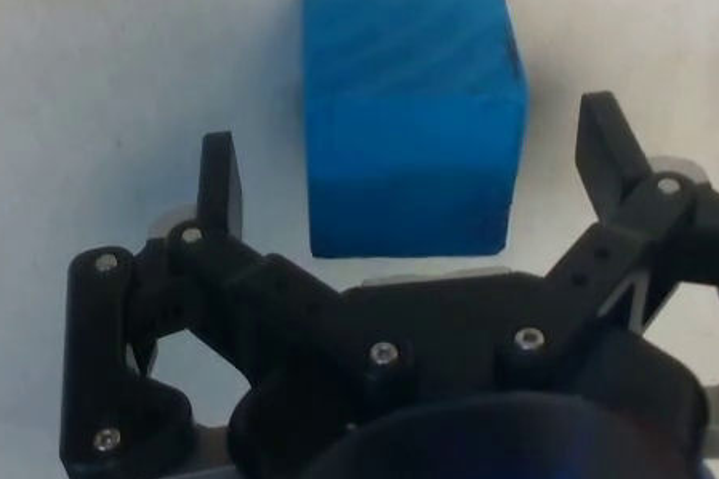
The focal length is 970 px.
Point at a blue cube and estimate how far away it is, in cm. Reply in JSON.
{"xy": [417, 88], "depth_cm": 21.2}
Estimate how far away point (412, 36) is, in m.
0.226
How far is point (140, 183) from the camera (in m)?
0.295
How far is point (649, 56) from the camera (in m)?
0.259
